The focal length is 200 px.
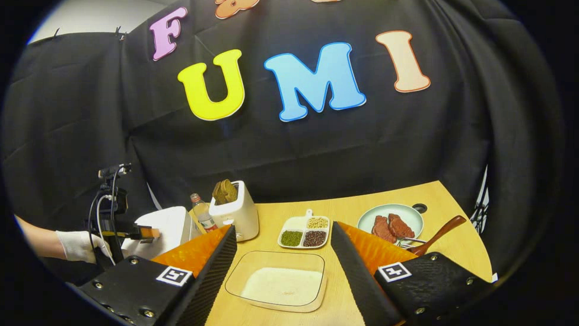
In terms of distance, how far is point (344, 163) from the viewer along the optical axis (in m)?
0.775

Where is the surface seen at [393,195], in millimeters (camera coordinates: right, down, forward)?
(399, 149, 653)

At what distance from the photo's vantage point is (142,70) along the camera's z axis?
2.367 ft

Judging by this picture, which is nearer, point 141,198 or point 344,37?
point 344,37

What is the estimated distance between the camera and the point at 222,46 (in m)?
0.646

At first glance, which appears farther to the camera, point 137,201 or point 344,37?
point 137,201

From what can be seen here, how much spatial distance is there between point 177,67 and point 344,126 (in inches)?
33.38

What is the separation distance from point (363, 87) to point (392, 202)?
0.502 meters

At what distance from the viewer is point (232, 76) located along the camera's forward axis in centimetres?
69.4

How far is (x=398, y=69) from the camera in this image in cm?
59.1

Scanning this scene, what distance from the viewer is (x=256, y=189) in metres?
0.893

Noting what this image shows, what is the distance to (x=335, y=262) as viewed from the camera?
44.8 centimetres

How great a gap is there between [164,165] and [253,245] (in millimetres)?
709

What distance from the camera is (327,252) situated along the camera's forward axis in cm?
49.4

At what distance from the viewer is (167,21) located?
590 millimetres

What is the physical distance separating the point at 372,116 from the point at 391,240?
0.514 meters

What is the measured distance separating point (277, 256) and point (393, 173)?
603 mm

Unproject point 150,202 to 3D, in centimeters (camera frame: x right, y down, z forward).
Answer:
(-82.9, 29.1, 91.8)

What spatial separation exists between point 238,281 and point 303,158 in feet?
1.909

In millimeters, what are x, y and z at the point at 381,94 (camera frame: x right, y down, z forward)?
(364, -295, 647)

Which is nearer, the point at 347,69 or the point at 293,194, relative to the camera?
the point at 347,69
